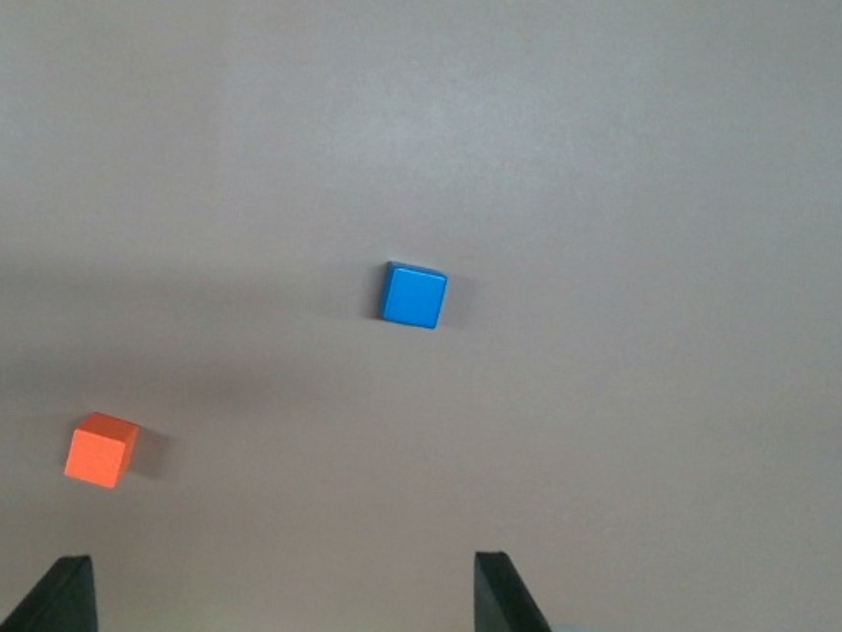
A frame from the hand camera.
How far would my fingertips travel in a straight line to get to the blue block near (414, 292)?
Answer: ~43.7 centimeters
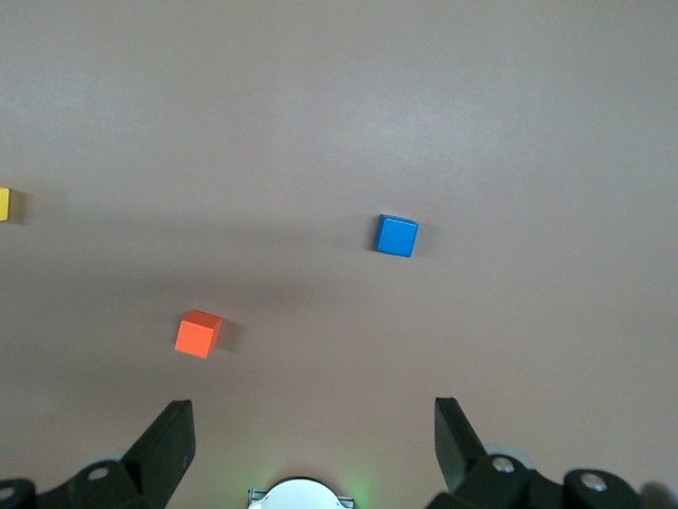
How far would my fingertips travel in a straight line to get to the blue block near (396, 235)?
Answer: ~43.8 centimeters
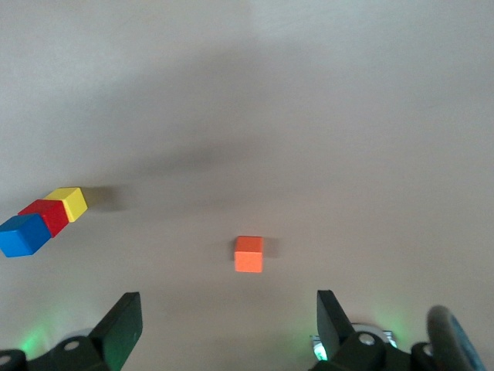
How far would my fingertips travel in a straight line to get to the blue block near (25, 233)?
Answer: ~44.6 centimeters
